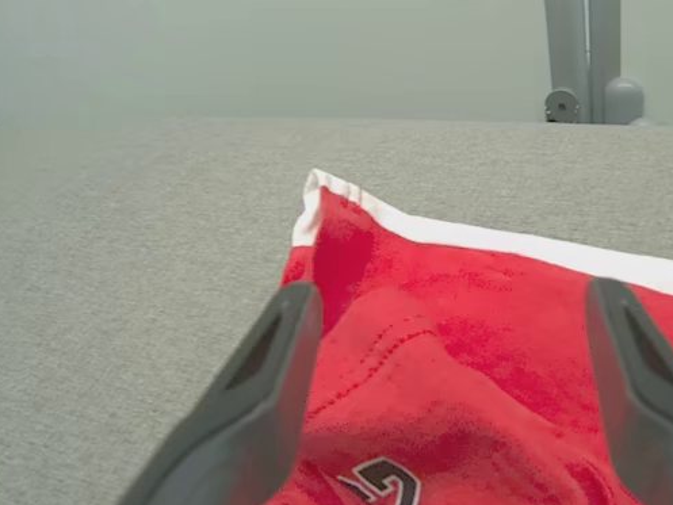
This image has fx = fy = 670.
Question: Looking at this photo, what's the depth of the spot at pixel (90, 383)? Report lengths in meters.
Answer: About 0.303 m.

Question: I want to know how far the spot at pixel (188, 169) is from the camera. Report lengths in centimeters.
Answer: About 42.9 cm.

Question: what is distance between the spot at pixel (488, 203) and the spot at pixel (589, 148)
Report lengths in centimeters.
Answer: About 7.2 cm.

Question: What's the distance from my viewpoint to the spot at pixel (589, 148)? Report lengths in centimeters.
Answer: About 34.1 cm.

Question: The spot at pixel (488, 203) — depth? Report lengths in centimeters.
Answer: About 32.0 cm.

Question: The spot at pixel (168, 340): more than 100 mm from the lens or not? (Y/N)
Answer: Y.

